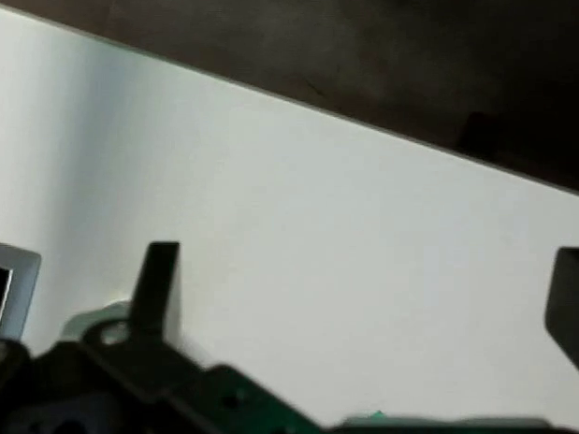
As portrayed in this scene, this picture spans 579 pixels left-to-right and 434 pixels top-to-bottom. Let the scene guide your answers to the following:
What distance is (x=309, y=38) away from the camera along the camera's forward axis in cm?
132.7

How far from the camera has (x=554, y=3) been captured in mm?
1340

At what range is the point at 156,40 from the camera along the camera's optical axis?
1310 mm

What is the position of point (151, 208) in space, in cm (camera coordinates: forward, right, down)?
(46.4, -9.5, -0.6)

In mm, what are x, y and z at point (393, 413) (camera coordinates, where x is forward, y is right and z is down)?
(516, 75, 144)

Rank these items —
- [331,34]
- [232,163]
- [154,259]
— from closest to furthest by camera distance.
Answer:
[154,259], [232,163], [331,34]

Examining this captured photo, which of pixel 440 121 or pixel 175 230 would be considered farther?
pixel 440 121

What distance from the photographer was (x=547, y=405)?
0.520 meters

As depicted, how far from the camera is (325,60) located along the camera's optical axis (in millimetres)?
1341

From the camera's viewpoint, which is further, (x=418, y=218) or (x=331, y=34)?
(x=331, y=34)

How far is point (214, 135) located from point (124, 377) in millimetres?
360

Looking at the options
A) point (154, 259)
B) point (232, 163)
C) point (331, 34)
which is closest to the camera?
point (154, 259)

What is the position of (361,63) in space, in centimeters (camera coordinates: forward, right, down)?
(134.8, 13.9, -30.1)

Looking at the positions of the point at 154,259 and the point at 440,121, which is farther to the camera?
the point at 440,121

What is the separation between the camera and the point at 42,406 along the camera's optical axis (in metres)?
0.107

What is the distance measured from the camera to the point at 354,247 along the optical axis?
481mm

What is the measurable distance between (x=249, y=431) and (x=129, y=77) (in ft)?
1.265

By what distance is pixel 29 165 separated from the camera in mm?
451

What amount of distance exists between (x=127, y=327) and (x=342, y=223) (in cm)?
36.5

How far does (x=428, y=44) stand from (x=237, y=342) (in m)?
1.000

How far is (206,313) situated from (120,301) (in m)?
0.061

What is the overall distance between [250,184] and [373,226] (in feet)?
0.295

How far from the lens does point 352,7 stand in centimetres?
131.7
